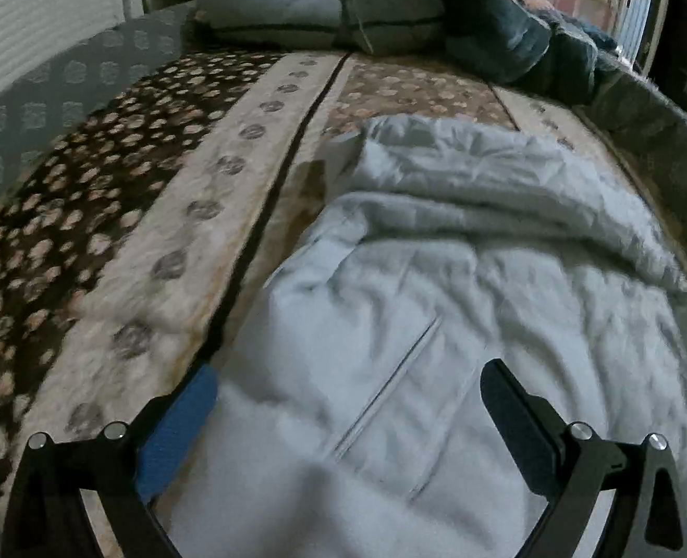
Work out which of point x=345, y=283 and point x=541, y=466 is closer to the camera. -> Point x=541, y=466
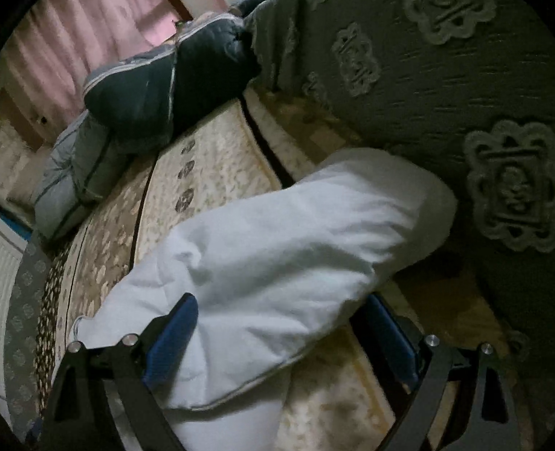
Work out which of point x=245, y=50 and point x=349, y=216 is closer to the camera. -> Point x=349, y=216
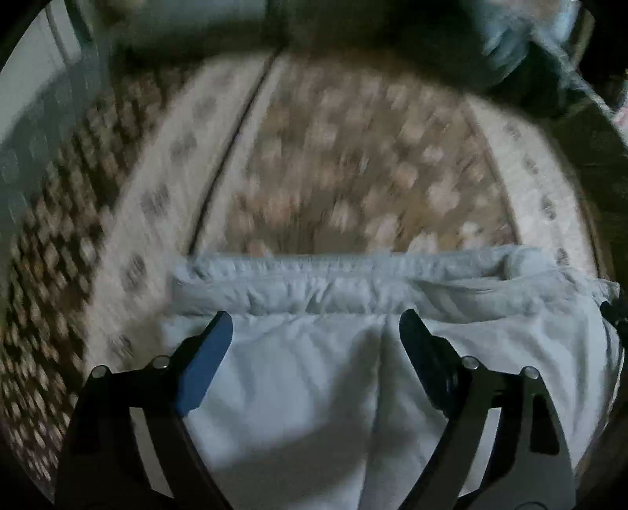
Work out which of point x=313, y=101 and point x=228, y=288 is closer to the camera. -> Point x=228, y=288
